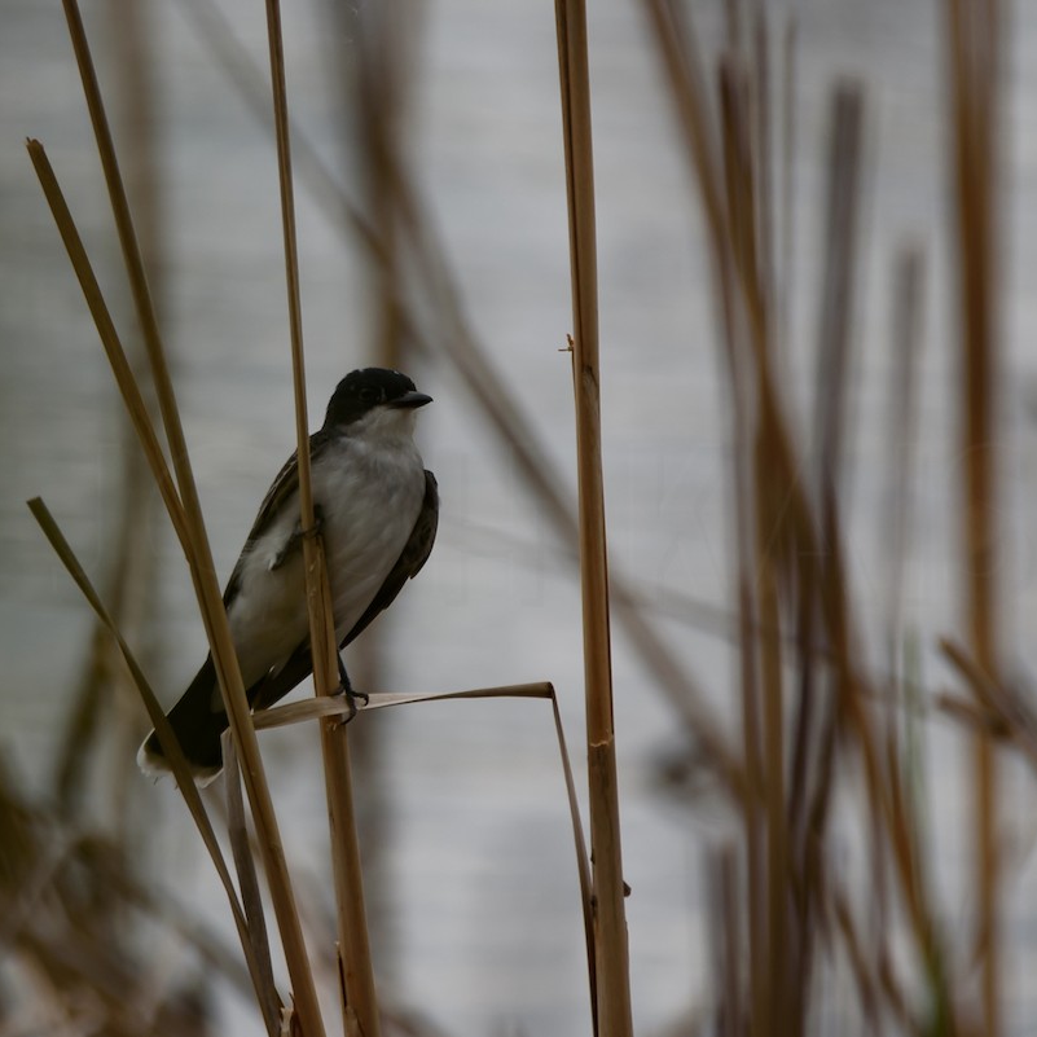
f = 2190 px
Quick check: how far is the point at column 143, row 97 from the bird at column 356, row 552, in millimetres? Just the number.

258

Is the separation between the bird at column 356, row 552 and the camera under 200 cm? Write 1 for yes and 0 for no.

1

